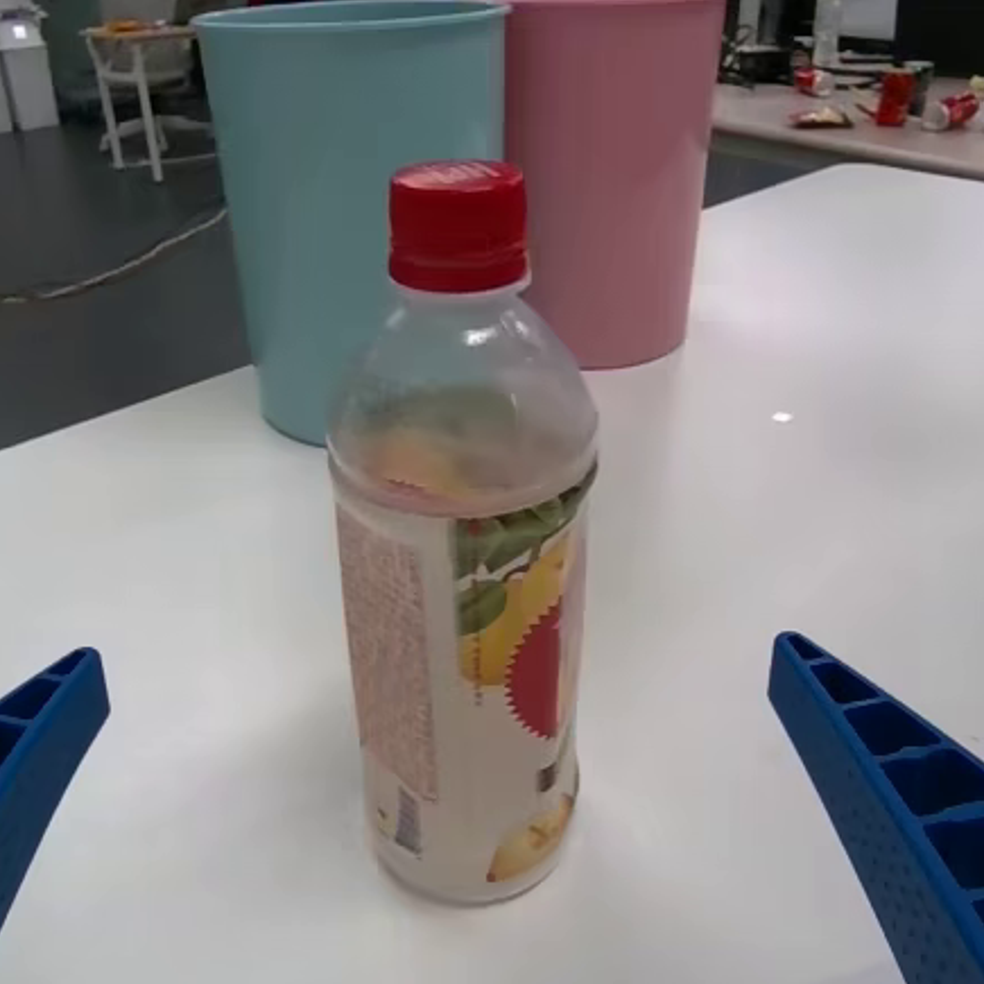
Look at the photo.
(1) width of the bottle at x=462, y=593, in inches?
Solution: 2.4 inches
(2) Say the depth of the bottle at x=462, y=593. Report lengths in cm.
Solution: 21.0 centimeters
